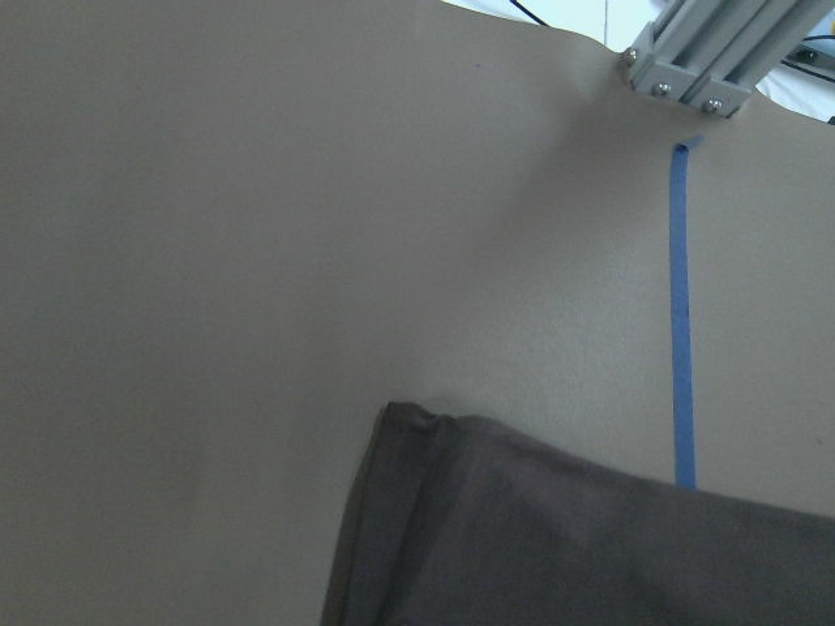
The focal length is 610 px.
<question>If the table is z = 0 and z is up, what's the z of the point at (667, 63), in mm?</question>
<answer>29 millimeters</answer>
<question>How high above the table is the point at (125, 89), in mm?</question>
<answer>0 millimeters</answer>
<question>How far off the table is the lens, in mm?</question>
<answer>244 millimeters</answer>
